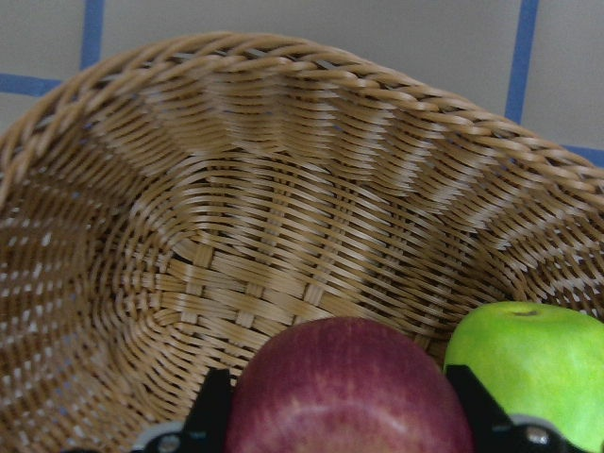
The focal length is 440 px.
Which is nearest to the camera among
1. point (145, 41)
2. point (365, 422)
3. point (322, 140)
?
point (365, 422)

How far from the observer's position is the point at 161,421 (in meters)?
0.232

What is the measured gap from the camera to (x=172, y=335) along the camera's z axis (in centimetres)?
23.1

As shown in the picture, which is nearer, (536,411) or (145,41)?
(536,411)

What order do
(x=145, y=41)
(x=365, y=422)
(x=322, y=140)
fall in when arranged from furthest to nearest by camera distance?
(x=145, y=41) → (x=322, y=140) → (x=365, y=422)

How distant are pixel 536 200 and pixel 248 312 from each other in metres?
0.152

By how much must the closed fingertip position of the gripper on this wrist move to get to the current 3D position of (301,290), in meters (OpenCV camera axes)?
(-0.013, -0.025, 0.072)

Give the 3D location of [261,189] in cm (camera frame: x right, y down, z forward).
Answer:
(-2.2, -2.0, 22.9)

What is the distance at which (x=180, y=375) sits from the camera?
232 mm

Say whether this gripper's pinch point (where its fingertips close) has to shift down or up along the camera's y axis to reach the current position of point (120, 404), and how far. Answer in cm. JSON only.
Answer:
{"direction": "down", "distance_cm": 3.4}

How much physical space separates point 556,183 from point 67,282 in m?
0.233

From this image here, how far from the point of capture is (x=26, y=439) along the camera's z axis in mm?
191

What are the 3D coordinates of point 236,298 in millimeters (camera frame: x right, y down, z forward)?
(-35, 37, 232)

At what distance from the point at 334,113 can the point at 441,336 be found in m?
0.132

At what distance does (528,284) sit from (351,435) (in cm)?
17.2

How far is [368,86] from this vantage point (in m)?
0.176

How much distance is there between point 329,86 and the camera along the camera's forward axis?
182 millimetres

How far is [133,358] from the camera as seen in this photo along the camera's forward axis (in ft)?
0.753

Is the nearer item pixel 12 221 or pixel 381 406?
pixel 381 406

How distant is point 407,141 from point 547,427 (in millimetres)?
125

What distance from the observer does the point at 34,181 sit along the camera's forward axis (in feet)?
0.576

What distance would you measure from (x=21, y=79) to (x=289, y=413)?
22.4 centimetres

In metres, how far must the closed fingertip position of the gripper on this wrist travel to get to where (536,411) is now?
0.082

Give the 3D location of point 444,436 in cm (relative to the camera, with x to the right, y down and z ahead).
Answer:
(3.8, 5.6, 11.7)

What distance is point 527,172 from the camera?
191 millimetres

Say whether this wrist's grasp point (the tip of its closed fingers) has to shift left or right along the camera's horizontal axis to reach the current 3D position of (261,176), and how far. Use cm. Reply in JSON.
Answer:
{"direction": "left", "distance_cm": 3.4}
